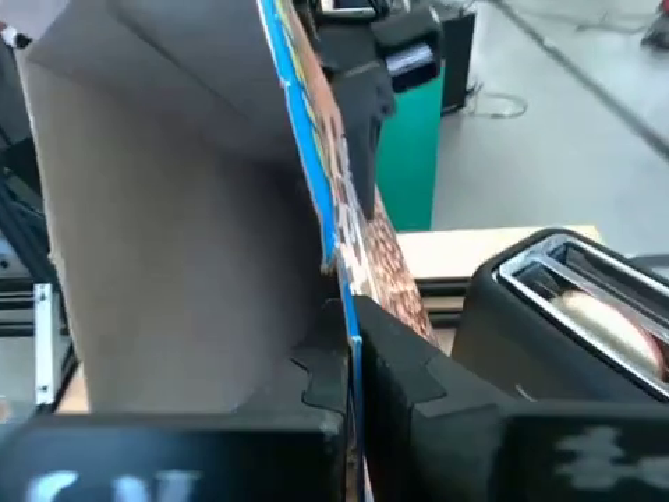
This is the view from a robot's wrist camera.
Looking at this photo, is the surface at x=666, y=370 farther from the camera than the surface at x=625, y=32? (yes/no)
No.
Looking at this photo, is the surface at x=349, y=357 farther from the camera than the surface at x=407, y=205? (yes/no)
No.
Looking at this photo, is the surface at x=396, y=465 farther from the camera than the surface at x=588, y=202? (yes/no)
No.
What's the range from the camera to the surface at x=407, y=361? Roughly is fine.
Approx. 7 centimetres.
How far do you reckon the surface at x=349, y=357 is from the surface at x=407, y=361? Roughly is fine.
Approx. 1 centimetre.
